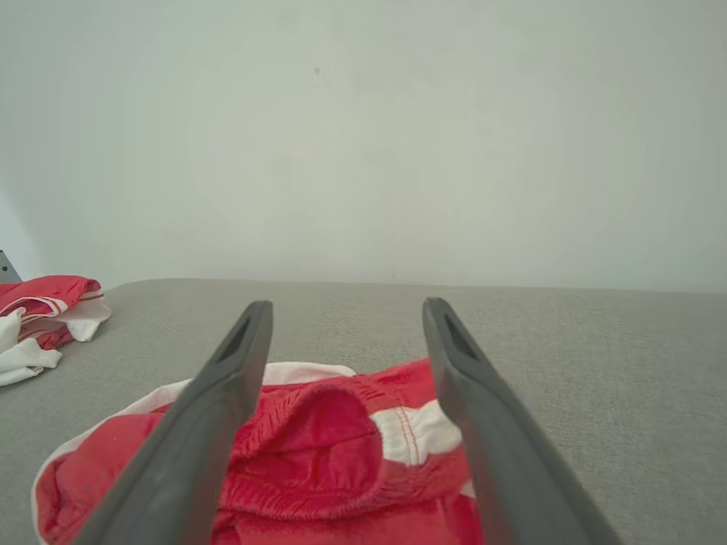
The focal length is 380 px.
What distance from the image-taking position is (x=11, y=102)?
801 mm

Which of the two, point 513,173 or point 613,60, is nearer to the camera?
point 613,60

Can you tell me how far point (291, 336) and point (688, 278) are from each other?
494 millimetres

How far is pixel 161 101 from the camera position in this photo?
0.652m

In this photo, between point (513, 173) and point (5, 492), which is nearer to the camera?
point (5, 492)

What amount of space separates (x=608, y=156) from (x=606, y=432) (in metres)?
0.360

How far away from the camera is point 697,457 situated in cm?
18.8

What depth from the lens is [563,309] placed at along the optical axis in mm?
337

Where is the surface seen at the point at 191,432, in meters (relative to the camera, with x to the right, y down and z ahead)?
(-0.032, 0.030, 0.067)

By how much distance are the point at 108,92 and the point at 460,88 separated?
0.626 metres

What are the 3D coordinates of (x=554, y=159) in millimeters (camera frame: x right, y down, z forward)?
(235, -138, 469)

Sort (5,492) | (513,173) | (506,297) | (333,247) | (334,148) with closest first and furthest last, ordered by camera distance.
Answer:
(5,492) → (506,297) → (513,173) → (334,148) → (333,247)

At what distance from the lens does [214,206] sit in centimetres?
70.4

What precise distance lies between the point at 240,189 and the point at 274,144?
0.112m

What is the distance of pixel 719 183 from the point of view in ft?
1.358

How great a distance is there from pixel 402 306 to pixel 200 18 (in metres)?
0.526

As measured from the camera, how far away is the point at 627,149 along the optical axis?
1.431 ft

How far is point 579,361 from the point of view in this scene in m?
0.270

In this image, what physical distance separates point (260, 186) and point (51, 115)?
1.695ft

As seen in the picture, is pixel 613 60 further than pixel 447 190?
No

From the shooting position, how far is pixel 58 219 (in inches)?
36.08

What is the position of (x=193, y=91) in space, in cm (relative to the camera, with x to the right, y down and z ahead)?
(-27.4, -29.2, 62.0)

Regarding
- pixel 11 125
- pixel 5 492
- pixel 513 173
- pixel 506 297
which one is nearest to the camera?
pixel 5 492
